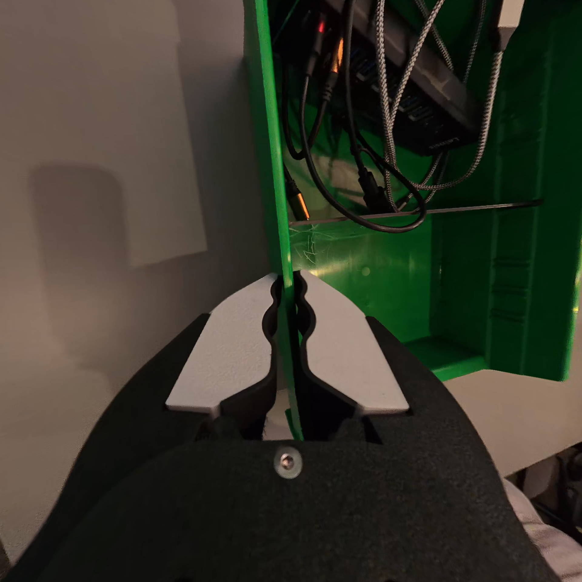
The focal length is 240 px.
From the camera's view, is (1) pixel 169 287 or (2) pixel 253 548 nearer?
(2) pixel 253 548

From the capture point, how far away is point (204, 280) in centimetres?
19.9

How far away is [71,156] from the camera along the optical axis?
16.3 cm

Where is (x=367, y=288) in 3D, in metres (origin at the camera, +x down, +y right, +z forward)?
(-0.003, 0.076, 0.243)

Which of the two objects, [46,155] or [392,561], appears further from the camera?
[46,155]

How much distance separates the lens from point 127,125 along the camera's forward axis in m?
0.169

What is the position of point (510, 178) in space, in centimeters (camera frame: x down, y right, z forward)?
(-9.1, 17.6, 19.6)

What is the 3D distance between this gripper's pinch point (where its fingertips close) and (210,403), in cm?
9.1

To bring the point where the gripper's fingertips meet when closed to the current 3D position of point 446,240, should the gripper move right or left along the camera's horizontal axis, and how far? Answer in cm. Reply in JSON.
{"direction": "right", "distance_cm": 16.2}

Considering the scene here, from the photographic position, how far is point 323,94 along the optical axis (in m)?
0.143

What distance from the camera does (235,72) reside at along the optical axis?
182mm

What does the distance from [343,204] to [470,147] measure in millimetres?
122

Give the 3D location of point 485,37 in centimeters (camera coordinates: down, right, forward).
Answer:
(-19.1, 14.7, 18.4)

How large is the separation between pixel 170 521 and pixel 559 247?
0.264 m

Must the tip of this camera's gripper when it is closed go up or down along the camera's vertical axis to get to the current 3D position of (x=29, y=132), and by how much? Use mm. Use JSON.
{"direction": "up", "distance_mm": 93}

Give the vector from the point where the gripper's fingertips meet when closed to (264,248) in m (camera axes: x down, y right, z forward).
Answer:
(-0.028, -0.022, 0.064)

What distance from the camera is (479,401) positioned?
0.316 m

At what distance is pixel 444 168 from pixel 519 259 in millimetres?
107

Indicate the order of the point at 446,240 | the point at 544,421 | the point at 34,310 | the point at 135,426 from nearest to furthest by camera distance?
the point at 135,426
the point at 34,310
the point at 446,240
the point at 544,421

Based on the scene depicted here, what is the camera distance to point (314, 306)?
9.9 centimetres

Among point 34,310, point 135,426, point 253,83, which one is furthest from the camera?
point 34,310

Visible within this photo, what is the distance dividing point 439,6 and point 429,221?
158 mm

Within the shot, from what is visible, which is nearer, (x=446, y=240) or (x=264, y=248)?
(x=264, y=248)

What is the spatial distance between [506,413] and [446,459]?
407 mm

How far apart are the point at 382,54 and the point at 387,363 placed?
0.166 m

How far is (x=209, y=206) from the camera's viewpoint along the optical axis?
0.191 metres

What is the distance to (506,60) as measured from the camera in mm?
187
